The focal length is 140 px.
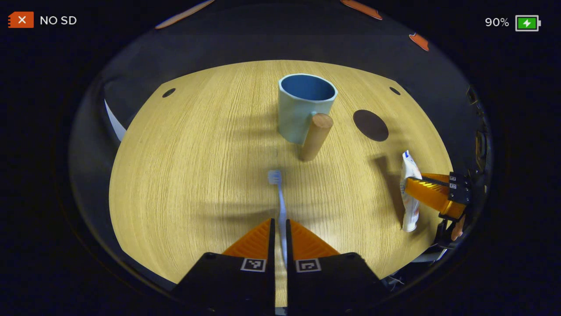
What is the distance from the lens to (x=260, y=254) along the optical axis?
0.07 m

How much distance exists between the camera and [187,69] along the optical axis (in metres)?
0.33

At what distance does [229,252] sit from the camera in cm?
7.1

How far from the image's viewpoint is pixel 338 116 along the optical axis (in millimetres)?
247

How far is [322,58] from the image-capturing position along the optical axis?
13.92 inches

